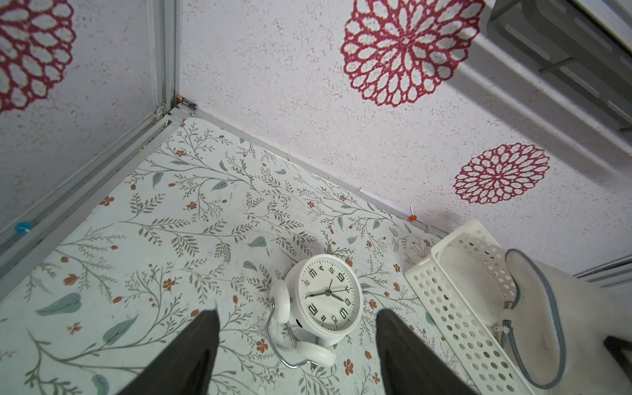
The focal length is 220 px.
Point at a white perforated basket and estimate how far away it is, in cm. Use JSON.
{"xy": [488, 365], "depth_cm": 35.9}
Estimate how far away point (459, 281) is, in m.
0.472
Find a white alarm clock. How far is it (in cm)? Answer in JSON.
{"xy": [317, 297], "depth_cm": 30.1}
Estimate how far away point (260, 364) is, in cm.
27.0
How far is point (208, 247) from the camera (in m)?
0.321
